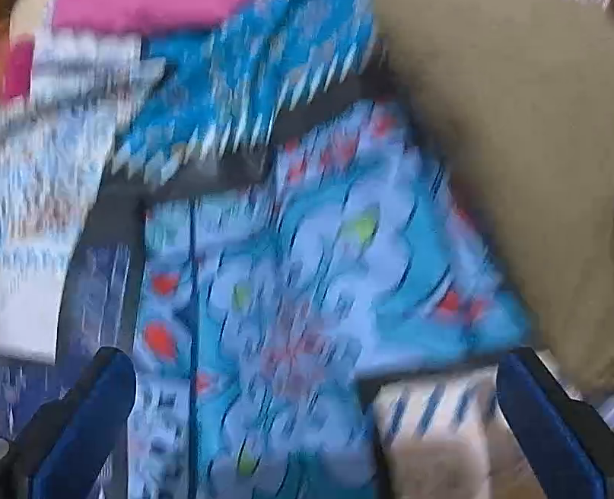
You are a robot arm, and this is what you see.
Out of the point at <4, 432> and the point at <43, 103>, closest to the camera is the point at <4, 432>.
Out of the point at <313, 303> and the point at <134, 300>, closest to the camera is the point at <313, 303>.
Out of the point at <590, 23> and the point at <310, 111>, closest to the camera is the point at <590, 23>.
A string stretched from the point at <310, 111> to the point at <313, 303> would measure 10.1 cm.
